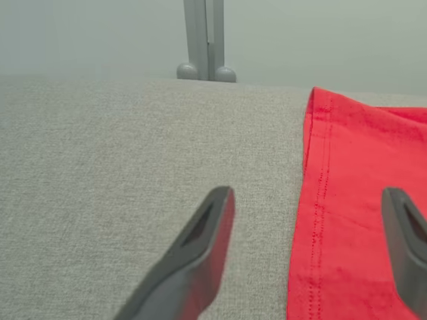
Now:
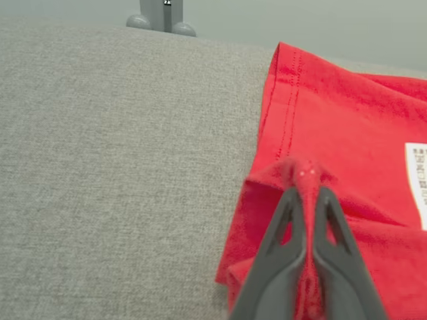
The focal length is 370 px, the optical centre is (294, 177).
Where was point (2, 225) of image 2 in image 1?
[134, 238]
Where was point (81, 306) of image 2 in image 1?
hidden
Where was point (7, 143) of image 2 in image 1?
[124, 180]
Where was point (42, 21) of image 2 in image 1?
[126, 82]
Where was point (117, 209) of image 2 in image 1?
hidden
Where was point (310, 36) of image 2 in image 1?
[335, 69]
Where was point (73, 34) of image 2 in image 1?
[151, 91]
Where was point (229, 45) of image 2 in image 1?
[272, 90]
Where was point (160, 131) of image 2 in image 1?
[230, 165]
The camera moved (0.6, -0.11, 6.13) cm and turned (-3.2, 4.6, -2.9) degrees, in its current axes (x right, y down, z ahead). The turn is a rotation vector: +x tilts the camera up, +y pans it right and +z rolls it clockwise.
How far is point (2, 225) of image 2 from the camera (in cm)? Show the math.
In image 1: (134, 238)
Lens distortion: too large to triangulate
Depth by eye ≈ 14.3 cm
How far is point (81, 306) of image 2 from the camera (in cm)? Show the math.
In image 1: hidden, so can't triangulate
Depth by eye ≈ 12.8 cm
